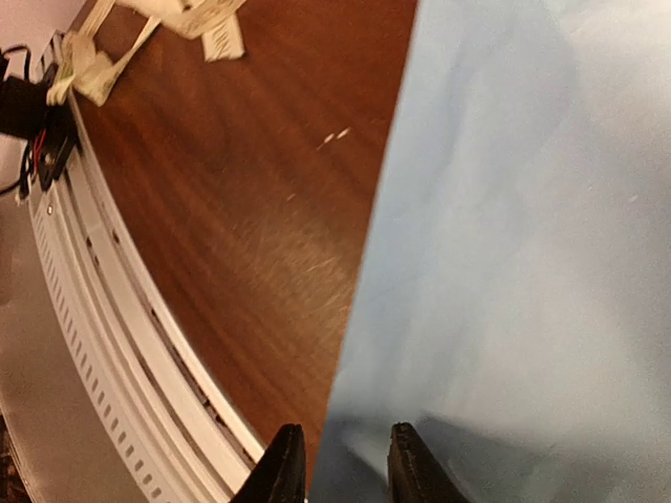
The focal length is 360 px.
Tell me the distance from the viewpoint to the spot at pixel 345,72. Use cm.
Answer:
Approximately 14.3 cm.
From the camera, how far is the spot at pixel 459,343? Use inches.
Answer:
4.2 in.
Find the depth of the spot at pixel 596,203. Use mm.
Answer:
That's 97 mm.
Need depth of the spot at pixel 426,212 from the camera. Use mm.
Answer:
The depth is 121 mm.
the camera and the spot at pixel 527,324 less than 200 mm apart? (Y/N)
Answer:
Y.
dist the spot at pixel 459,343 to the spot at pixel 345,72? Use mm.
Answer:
The distance is about 119 mm.
